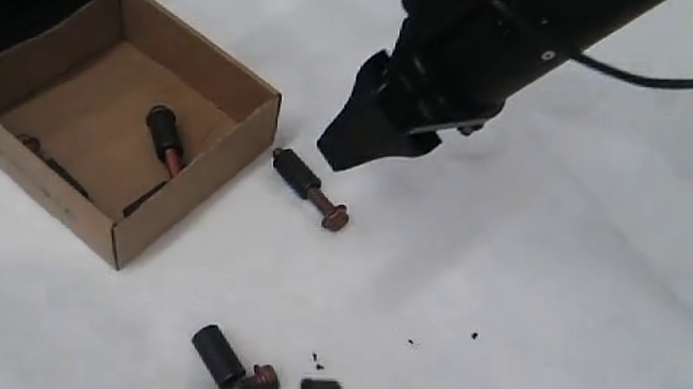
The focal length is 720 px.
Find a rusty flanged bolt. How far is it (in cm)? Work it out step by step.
Location: (292, 169)
Endpoints: (274, 151), (343, 227)
Apparent size = √((343 - 274)² + (227 - 151)²) = 103 px
Actual size ≈ 7.1 cm
Distance from the camera = focal length × actual size / apparent size = 720 × 7.1 / 103 = 49.6 cm
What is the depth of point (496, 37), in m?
0.296
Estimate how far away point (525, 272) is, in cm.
47.1
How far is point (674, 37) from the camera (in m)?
0.616
